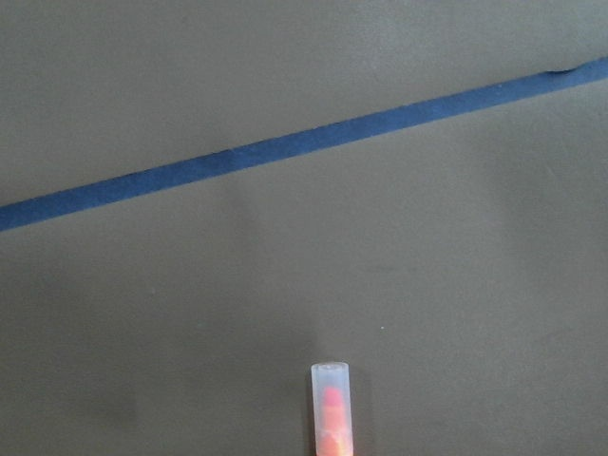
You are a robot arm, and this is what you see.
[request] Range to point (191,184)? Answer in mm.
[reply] 192 millimetres.
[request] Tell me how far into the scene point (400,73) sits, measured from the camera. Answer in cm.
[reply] 20.5 centimetres.
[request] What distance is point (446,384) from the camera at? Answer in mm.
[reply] 199 millimetres.
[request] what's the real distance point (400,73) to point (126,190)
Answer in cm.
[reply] 13.3 centimetres.
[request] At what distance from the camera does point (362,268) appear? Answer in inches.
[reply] 7.8 inches.
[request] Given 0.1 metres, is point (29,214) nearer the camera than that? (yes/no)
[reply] No.
